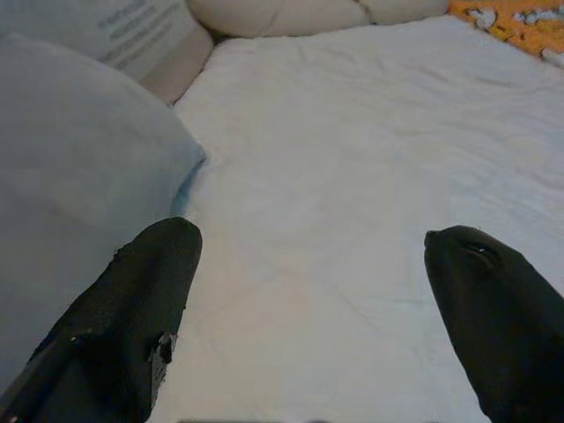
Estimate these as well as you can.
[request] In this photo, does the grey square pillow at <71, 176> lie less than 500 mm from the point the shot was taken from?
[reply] yep
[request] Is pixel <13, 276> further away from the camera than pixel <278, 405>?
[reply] nope
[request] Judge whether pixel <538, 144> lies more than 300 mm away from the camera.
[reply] yep
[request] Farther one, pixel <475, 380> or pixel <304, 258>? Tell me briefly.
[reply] My answer is pixel <304, 258>.
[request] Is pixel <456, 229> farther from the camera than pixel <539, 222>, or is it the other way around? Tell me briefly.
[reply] The more distant is pixel <539, 222>.
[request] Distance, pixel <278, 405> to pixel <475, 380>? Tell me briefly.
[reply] Straight line: 235 mm.
